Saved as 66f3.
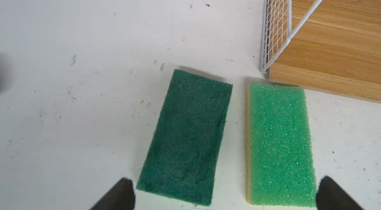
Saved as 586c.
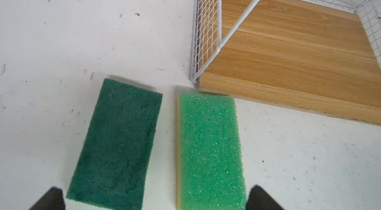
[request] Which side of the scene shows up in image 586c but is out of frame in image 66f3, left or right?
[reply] Right.
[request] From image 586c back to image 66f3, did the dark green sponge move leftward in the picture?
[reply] No.
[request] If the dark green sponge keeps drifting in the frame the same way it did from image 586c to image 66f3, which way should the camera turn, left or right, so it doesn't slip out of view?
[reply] Right.
